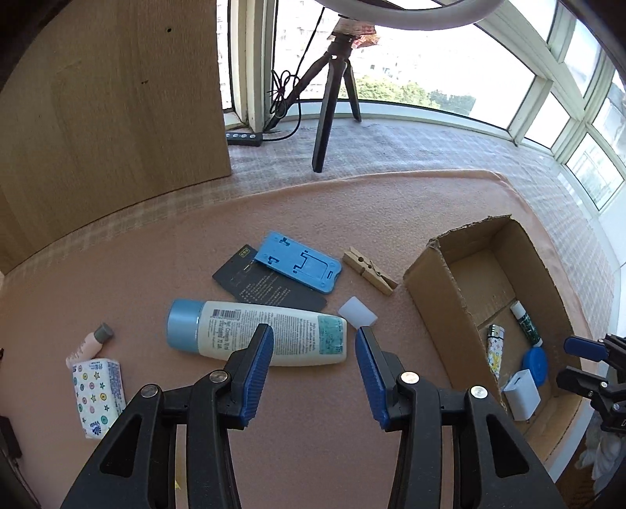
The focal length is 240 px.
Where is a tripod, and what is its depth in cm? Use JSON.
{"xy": [332, 98], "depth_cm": 25.1}
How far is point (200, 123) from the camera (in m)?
0.22
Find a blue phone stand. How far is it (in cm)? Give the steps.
Position in the image: (299, 262)
Edges: (261, 244), (336, 279)
Apparent size = √((336 - 261)² + (279 - 244)²) = 83 px
Real size ≈ 7.8 cm
Depth = focal length · real size / apparent size = 240 · 7.8 / 83 = 22.6 cm
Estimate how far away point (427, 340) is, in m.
0.20
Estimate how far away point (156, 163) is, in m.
0.23
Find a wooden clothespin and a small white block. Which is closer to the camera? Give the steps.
Wooden clothespin: pixel (370, 271), depth ≈ 22.0 cm
Small white block: pixel (356, 313), depth ≈ 20.0 cm
Depths: 20.0 < 22.0
Closer to the camera: small white block
